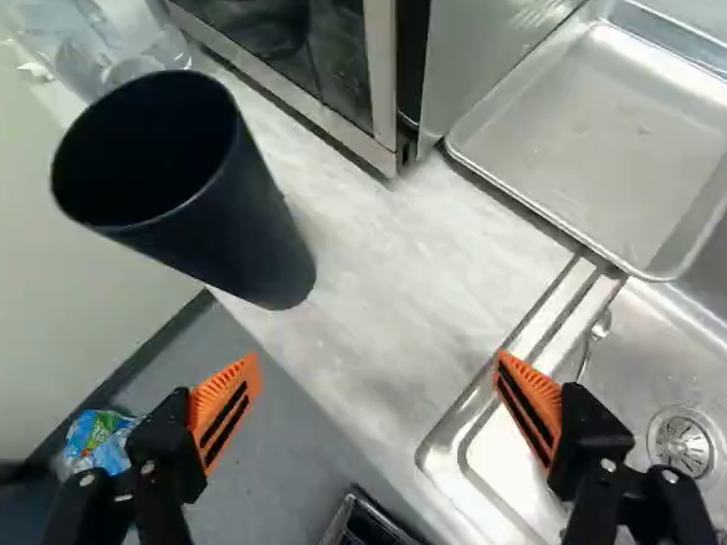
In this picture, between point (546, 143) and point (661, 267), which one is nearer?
point (661, 267)

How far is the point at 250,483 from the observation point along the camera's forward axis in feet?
2.703

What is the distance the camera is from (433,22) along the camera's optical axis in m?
0.174

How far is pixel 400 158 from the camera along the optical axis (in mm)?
253

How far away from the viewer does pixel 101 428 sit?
3.112ft

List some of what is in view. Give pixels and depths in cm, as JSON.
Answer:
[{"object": "tray", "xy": [618, 143], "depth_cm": 27.6}, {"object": "cup", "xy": [233, 219], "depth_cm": 14.3}]

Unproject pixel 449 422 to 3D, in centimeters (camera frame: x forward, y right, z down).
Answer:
(21.7, 6.7, 11.7)

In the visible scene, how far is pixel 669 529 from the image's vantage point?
2.90 inches

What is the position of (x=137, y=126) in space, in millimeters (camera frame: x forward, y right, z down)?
(163, -120, -77)

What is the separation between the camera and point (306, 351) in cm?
25.2

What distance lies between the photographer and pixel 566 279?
243 mm

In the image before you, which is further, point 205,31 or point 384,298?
point 205,31

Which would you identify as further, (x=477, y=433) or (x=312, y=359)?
(x=312, y=359)

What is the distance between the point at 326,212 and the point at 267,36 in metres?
0.149

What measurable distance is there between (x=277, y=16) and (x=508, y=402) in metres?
0.307

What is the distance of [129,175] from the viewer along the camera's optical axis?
0.169 m

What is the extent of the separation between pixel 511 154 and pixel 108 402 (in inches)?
56.23

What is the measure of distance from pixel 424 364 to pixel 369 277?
0.089 meters
